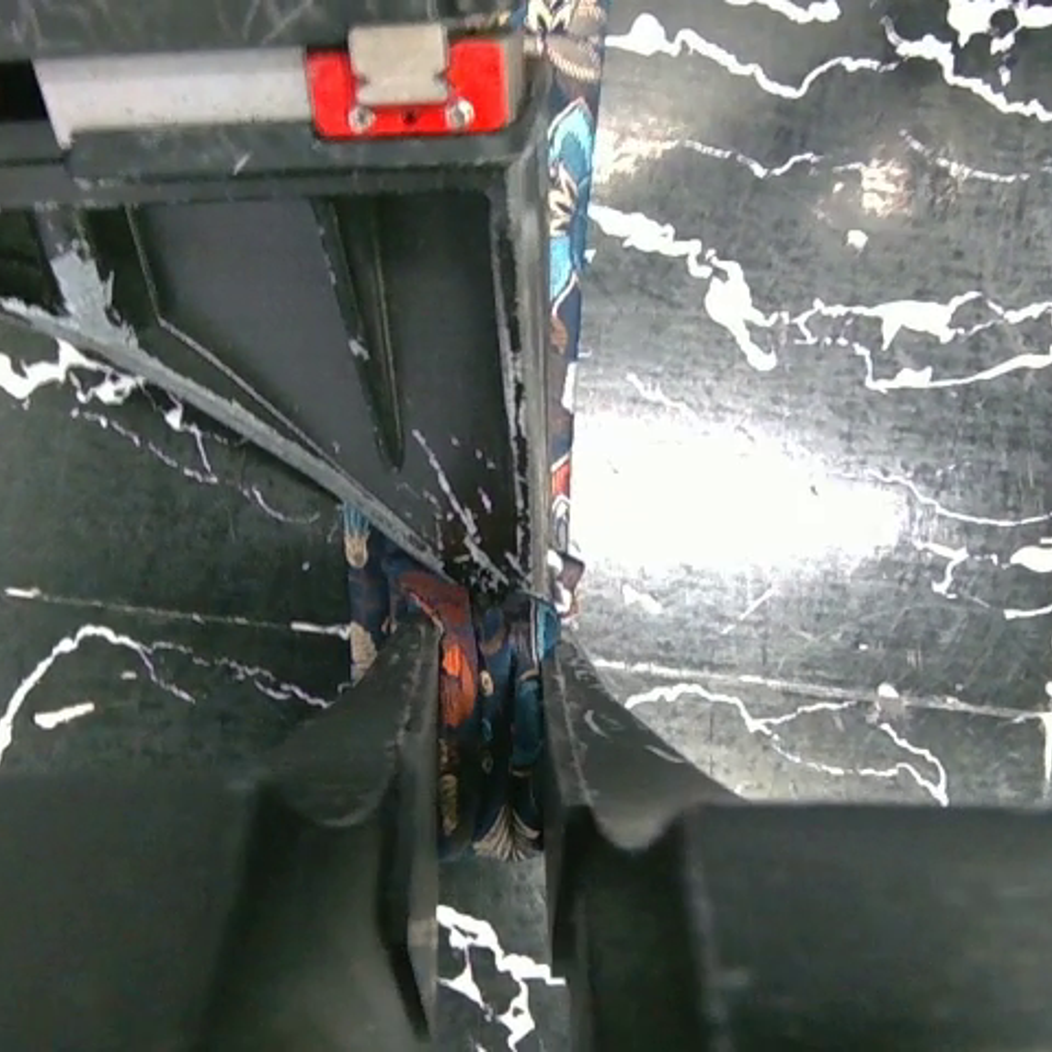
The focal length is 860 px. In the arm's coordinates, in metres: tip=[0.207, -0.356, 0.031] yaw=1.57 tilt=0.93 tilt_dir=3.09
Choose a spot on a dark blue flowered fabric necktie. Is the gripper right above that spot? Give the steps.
Dark blue flowered fabric necktie: pixel (496, 647)
Going straight down, the gripper lands at: (500, 644)
Error right in the image ≈ -0.001 m
Error up in the image ≈ 0.000 m
Image right, in the arm's axes = (cos(yaw), sin(yaw)) = (cos(1.57), sin(1.57)) = (0.001, 1.000)
Image up, in the arm's axes = (-sin(yaw), cos(yaw)) = (-1.000, 0.001)
Move = error right * image right + error up * image up = -0.001 * (0.001, 1.000) + 0.000 * (-1.000, 0.001) = (0.000, -0.001) m
Target = tip + move = (0.207, -0.356) + (0.000, -0.001) = (0.207, -0.357) m
Distance to move = sqrt(0.000^2 + (-0.001)^2) = 0.001 m
Lined up (within 0.02 m)? 0.001 < 0.02, so yes
